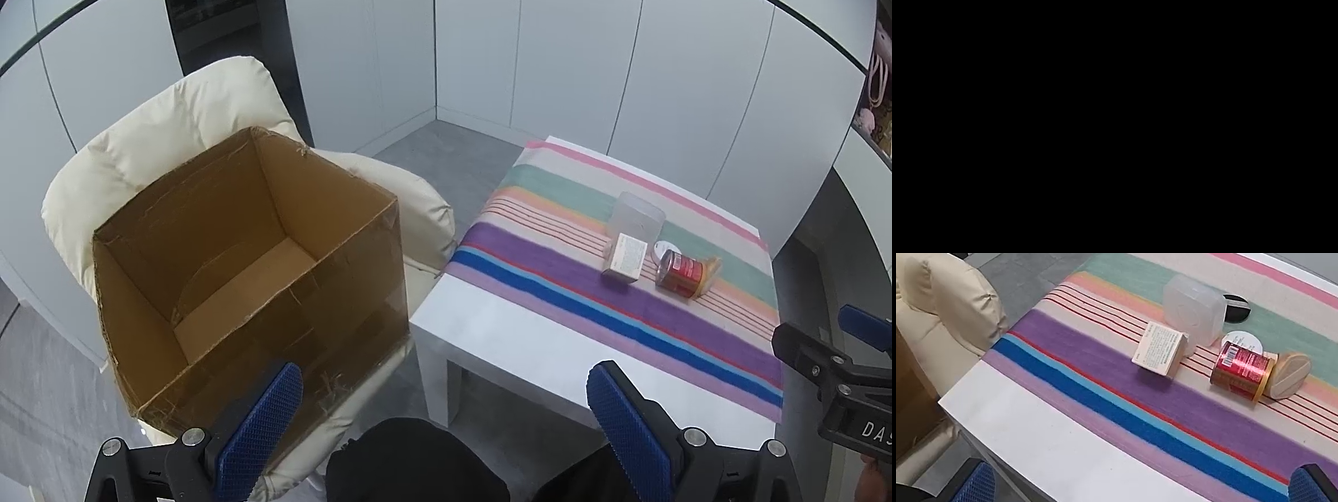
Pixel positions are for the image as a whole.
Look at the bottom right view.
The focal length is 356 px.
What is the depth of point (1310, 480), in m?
0.092
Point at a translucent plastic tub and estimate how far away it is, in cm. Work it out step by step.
Pixel: (1193, 313)
Edge pixels: (1173, 277), (1214, 341)
Size in pixels = √((1214 - 1173)² + (341 - 277)²) = 76 px
Real size ≈ 9.5 cm
Distance from the camera = focal length · real size / size in pixels = 356 · 9.5 / 76 = 44.5 cm
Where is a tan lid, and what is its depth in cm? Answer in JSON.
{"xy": [1290, 376], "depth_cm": 39.2}
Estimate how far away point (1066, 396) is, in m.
0.419
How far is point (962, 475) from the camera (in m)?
0.095
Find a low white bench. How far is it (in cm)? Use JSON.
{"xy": [1080, 436], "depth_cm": 38.7}
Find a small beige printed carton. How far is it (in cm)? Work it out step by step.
Pixel: (1164, 350)
Edge pixels: (1151, 372), (1171, 328)
Size in pixels = √((1171 - 1151)² + (372 - 328)²) = 48 px
Real size ≈ 5.3 cm
Distance from the camera = focal length · real size / size in pixels = 356 · 5.3 / 48 = 39.3 cm
